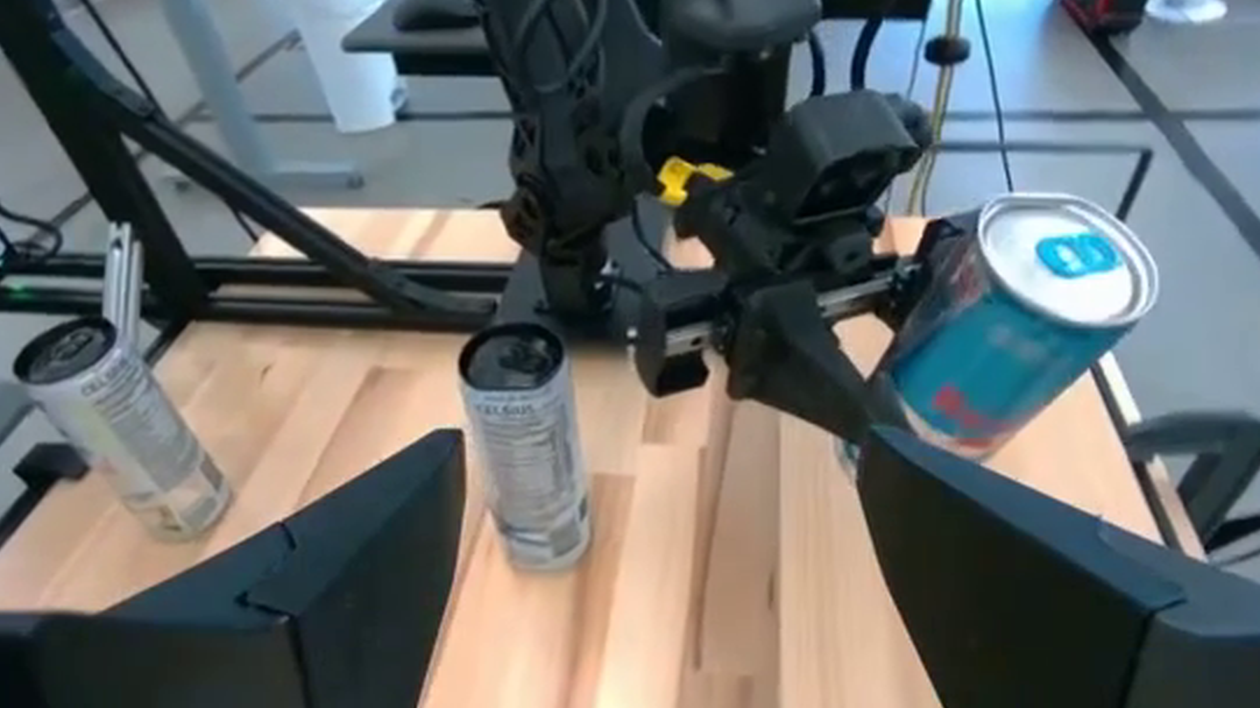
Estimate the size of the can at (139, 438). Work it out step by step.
Physical size ≈ 16.1 cm
Edges: (45, 332), (213, 521)
Size in pixels = √((213 − 45)² + (521 − 332)²) = 253 px
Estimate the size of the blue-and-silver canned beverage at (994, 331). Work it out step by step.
Physical size ≈ 8.9 cm
Edges: (908, 417), (1111, 215)
Size in pixels = √((1111 − 908)² + (417 − 215)²) = 286 px
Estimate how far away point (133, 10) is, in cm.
372.9
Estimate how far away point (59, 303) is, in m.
0.710
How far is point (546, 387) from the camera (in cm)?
37.2
